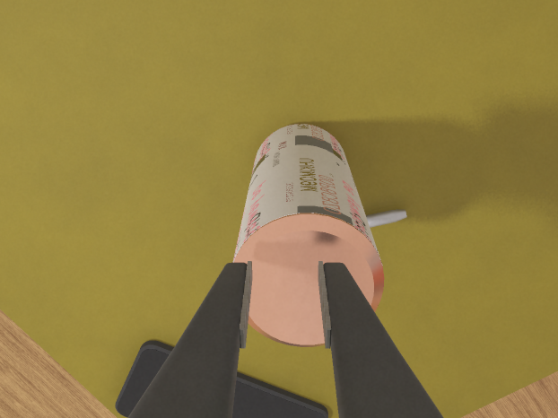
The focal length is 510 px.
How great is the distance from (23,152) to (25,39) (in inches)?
2.53

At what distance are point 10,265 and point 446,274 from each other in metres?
0.277

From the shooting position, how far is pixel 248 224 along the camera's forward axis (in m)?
0.182

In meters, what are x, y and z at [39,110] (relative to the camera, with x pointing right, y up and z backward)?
(-0.134, 0.055, -0.286)

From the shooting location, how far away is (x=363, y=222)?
0.182 meters

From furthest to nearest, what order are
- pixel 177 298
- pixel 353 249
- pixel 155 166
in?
pixel 177 298 > pixel 155 166 > pixel 353 249

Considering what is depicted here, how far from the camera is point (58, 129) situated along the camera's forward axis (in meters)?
0.290

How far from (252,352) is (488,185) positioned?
18.7 cm

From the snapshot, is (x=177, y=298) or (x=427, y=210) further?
(x=177, y=298)

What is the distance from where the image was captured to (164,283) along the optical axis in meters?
0.328

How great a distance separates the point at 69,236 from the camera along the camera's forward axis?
316mm

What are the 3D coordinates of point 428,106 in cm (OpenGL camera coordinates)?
(8.2, 5.7, -28.1)

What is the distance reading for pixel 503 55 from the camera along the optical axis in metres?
0.269

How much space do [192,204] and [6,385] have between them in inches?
59.57

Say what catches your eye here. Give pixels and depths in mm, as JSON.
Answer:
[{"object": "plug", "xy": [386, 217], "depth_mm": 299}, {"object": "can", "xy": [301, 232], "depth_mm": 164}, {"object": "phone", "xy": [248, 396], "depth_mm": 352}]

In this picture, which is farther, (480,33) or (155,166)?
(155,166)

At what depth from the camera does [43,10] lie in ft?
0.871

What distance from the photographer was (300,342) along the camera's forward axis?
0.592 ft
